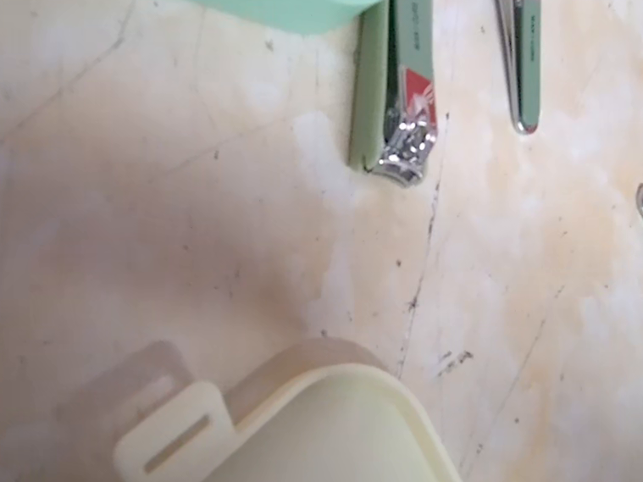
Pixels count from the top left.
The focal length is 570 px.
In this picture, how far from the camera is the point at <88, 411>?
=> 9.9 centimetres
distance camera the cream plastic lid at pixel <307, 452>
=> 11.7 centimetres
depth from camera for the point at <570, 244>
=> 19.9 centimetres
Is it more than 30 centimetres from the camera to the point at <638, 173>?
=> No
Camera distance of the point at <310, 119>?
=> 13.3 centimetres
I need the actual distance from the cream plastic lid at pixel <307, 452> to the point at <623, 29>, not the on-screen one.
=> 21.4 centimetres
